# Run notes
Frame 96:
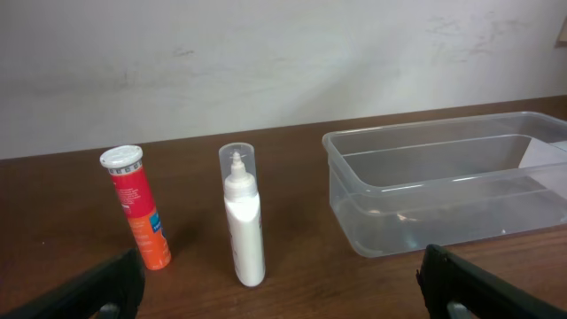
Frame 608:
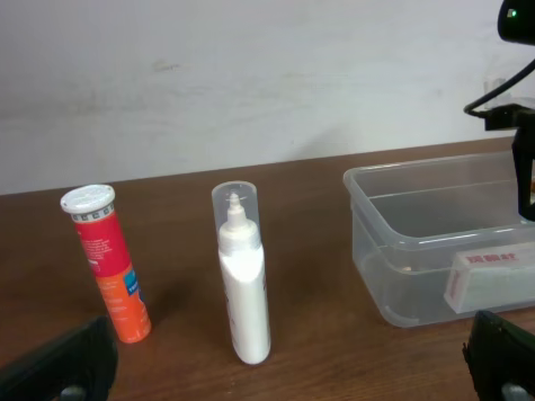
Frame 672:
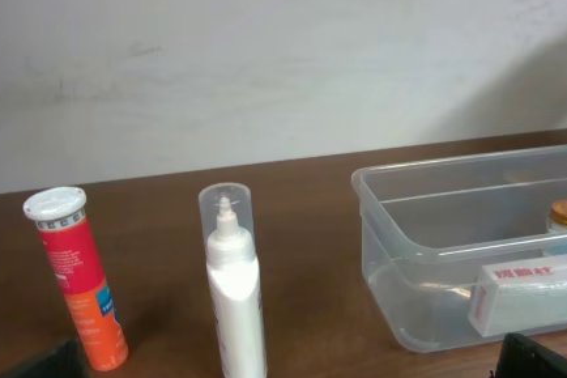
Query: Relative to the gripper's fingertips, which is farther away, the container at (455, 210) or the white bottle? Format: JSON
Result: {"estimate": "container"}
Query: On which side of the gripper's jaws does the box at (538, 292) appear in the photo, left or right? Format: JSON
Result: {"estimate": "right"}
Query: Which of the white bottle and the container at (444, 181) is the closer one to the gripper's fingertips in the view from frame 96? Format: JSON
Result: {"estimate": "white bottle"}
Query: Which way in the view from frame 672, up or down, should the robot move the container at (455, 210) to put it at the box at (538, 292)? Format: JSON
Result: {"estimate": "down"}
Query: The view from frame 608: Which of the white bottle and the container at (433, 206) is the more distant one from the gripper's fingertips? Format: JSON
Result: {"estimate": "container"}
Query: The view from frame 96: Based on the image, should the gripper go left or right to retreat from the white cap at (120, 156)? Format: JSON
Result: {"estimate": "right"}
